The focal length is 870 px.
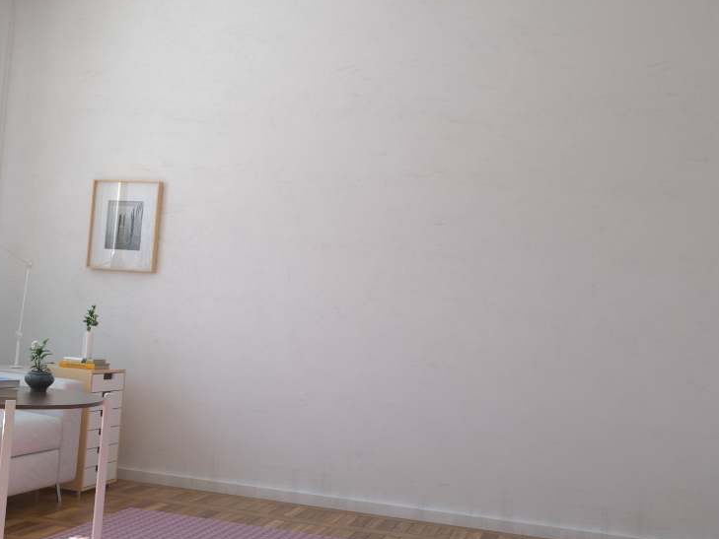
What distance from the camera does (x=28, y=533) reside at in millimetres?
3581

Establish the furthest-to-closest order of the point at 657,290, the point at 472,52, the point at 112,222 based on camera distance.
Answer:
1. the point at 112,222
2. the point at 472,52
3. the point at 657,290

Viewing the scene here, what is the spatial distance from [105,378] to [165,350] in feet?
1.25

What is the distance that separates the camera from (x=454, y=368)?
4.54 m

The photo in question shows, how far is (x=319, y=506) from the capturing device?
4622 mm

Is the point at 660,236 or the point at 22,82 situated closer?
the point at 660,236

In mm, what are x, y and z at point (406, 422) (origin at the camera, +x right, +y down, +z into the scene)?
(247, 800, 4569)

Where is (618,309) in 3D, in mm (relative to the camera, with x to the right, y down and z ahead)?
(1277, 200, 4364)

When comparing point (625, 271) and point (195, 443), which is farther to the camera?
point (195, 443)

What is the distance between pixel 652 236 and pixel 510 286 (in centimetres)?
72

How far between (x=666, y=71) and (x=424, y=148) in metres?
1.24

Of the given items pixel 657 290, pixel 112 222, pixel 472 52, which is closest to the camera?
pixel 657 290

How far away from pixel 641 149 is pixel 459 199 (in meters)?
0.93

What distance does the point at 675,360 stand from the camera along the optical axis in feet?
14.0

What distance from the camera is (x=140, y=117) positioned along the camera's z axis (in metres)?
5.11

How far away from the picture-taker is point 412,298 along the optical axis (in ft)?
15.2

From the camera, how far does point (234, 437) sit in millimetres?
4795

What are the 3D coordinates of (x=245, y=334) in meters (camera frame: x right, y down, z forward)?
(-0.64, 0.36, 4.83)

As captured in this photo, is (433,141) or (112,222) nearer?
(433,141)

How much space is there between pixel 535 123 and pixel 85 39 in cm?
272

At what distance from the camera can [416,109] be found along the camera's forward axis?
4.70m

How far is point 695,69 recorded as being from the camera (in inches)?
172

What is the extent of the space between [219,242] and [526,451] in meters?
2.01
